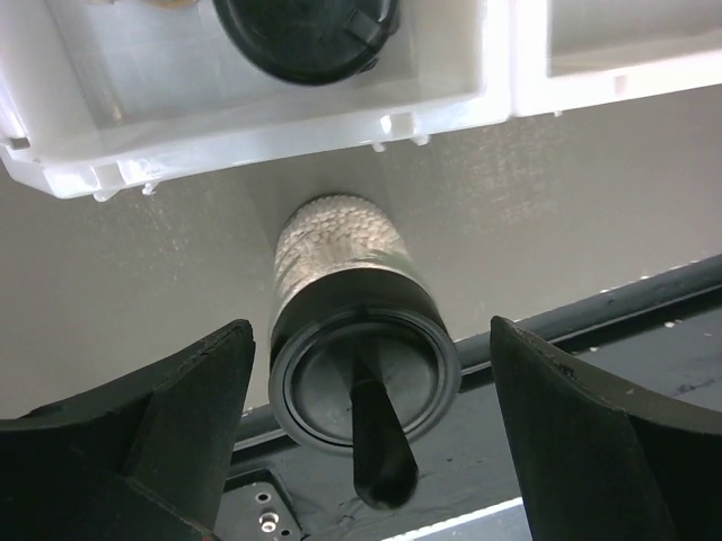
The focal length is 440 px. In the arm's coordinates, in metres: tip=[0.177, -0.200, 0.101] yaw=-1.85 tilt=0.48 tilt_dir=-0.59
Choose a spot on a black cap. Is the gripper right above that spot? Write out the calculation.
Black cap: pixel (363, 371)
Spot straight below the gripper: (369, 327)
Error right in the picture ~ -0.004 m
Error up in the picture ~ -0.004 m
Picture right, in the arm's axes = (cos(yaw), sin(yaw)) = (cos(-1.85), sin(-1.85)) = (-0.276, -0.961)
Picture up, in the arm's axes = (-sin(yaw), cos(yaw)) = (0.961, -0.276)
Move = error right * picture right + error up * picture up = -0.004 * (-0.276, -0.961) + (-0.004) * (0.961, -0.276) = (-0.003, 0.005) m
New position = tip + move = (0.177, -0.200) + (-0.003, 0.005) = (0.174, -0.195) m
Distance to move = sqrt((-0.003)**2 + 0.005**2) = 0.006 m
Lined up (within 0.02 m)? 0.006 < 0.02, so yes
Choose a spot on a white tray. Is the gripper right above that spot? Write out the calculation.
White tray: pixel (282, 124)
Spot straight below the gripper: (369, 327)
Error right in the picture ~ -0.023 m
Error up in the picture ~ 0.065 m
Picture right, in the arm's axes = (cos(yaw), sin(yaw)) = (cos(-1.85), sin(-1.85)) = (-0.276, -0.961)
Picture up, in the arm's axes = (-sin(yaw), cos(yaw)) = (0.961, -0.276)
Move = error right * picture right + error up * picture up = -0.023 * (-0.276, -0.961) + 0.065 * (0.961, -0.276) = (0.069, 0.004) m
New position = tip + move = (0.177, -0.200) + (0.069, 0.004) = (0.246, -0.196) m
Distance to move = sqrt(0.069**2 + 0.004**2) = 0.069 m
Lined up (within 0.02 m)? 0.069 >= 0.02, so no
